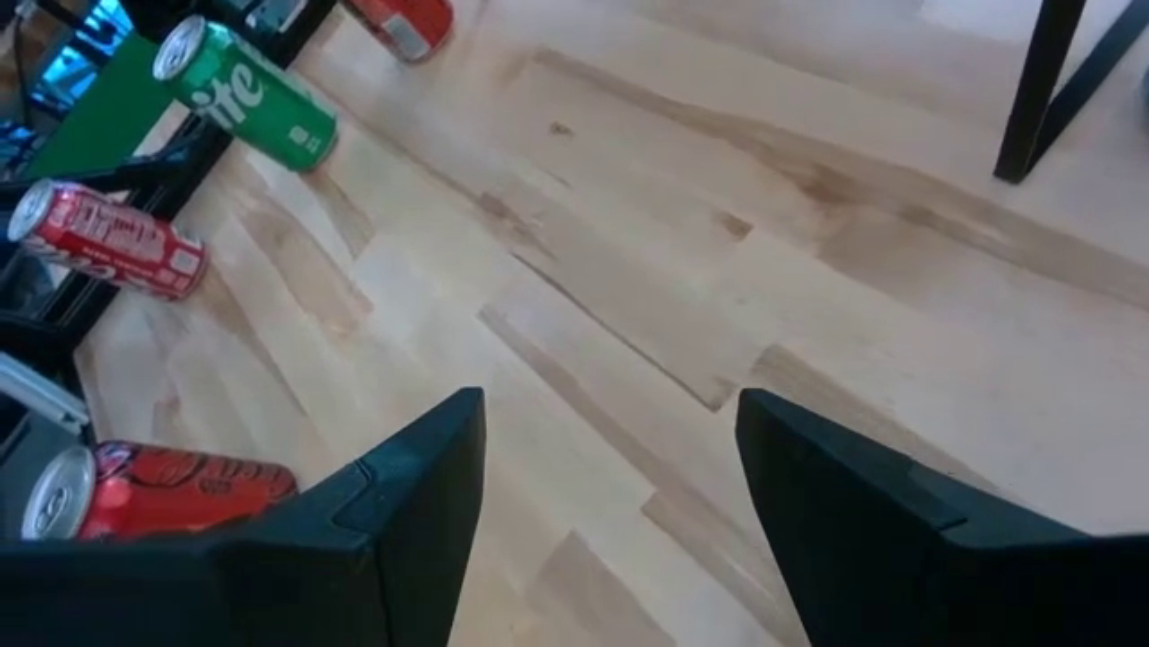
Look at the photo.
The green can seen at (x=228, y=83) less wide than 3 in?
=> yes
I'd like the distance from the camera to the red can seen at (x=421, y=36). I need it in inches.
=> approx. 18.0 in
how far away is the green can seen at (x=228, y=83) from the camera in this shot
I need it in inches.
=> approx. 16.5 in
